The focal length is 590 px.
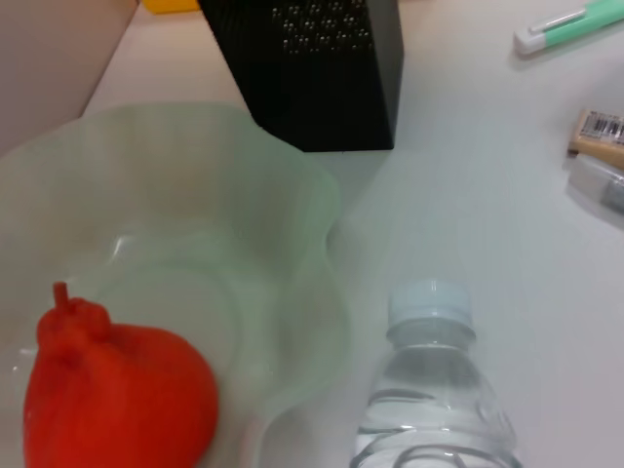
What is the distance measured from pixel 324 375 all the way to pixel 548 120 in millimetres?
182

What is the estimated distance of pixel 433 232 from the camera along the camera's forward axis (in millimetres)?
287

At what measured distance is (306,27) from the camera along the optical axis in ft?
0.828

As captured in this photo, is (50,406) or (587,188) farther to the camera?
(587,188)

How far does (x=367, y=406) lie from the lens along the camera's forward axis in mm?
253

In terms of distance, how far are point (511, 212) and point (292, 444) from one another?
0.478ft

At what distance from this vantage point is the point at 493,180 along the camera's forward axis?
0.292m

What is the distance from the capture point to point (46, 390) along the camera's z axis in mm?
227

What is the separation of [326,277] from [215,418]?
80 mm

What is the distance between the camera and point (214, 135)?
29.0 cm

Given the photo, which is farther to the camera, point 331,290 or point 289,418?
point 289,418

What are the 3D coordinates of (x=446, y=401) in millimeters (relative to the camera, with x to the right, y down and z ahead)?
(57, 66, 241)

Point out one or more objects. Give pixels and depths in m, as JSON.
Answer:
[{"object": "pen holder", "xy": [312, 68], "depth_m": 0.273}]

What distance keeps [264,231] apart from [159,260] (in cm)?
6.6

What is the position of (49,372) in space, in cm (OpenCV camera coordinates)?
(-9.7, 5.2, 22.8)

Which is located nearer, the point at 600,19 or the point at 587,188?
the point at 587,188

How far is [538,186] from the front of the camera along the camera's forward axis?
0.934 ft

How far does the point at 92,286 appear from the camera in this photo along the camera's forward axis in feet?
1.046
